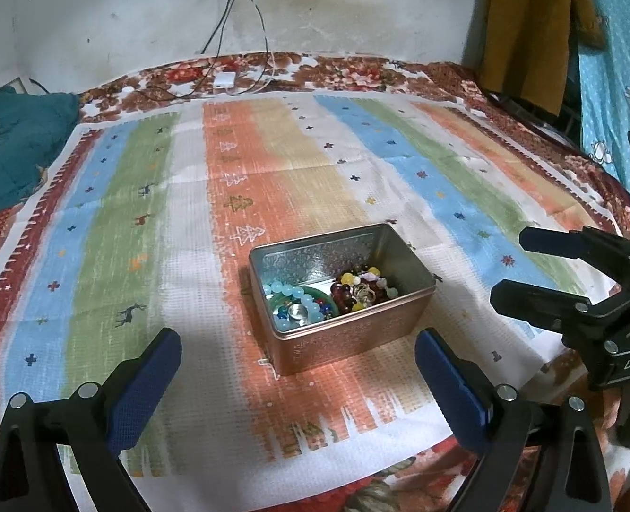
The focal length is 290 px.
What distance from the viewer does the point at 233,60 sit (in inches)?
34.32

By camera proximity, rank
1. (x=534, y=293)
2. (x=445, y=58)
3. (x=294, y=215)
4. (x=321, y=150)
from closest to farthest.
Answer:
(x=534, y=293) < (x=294, y=215) < (x=321, y=150) < (x=445, y=58)

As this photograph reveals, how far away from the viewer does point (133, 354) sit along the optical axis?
21.7 centimetres

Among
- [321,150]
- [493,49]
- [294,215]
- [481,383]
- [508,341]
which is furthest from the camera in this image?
[493,49]

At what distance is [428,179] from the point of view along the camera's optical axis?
48.9 cm

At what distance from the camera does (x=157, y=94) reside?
72.6 cm

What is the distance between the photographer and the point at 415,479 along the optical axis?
175 mm

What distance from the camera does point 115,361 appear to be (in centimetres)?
20.8

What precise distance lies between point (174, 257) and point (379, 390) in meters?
0.26

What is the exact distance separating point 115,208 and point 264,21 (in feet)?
3.08

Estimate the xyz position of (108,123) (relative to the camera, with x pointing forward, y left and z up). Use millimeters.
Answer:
(607, 581, 379)

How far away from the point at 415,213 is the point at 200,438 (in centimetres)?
38.4

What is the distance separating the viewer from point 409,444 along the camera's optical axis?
0.19 metres

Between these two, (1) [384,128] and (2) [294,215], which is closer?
(2) [294,215]

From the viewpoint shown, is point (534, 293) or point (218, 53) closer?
point (534, 293)

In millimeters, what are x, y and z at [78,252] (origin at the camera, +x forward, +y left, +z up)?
(295, 316, 3)

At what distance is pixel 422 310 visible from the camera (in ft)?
0.80

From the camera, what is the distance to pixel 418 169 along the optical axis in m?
0.51

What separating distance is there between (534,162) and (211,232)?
2.996ft

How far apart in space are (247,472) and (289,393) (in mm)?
76

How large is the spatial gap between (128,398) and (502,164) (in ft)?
2.66

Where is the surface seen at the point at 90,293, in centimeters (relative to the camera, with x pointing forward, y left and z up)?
(25.7, 25.5, -4.4)

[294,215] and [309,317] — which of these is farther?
[294,215]
